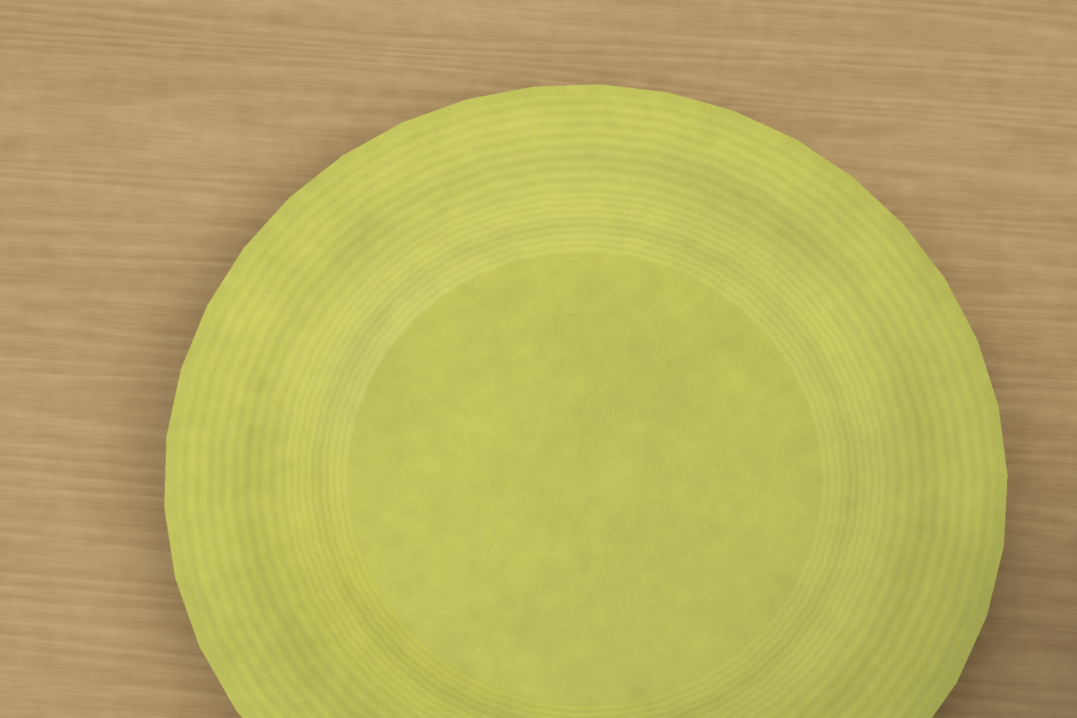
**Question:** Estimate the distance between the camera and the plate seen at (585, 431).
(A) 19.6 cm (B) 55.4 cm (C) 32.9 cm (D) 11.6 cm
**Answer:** (B)

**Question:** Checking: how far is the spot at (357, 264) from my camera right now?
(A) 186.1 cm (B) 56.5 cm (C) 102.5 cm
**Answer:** (B)

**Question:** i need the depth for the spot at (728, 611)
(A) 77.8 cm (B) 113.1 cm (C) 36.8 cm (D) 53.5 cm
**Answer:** (D)

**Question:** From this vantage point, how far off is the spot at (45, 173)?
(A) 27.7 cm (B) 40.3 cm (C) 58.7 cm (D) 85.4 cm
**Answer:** (C)

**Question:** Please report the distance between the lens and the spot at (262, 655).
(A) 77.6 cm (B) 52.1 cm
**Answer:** (B)

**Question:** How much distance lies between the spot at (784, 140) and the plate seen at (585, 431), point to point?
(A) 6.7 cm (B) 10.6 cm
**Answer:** (B)

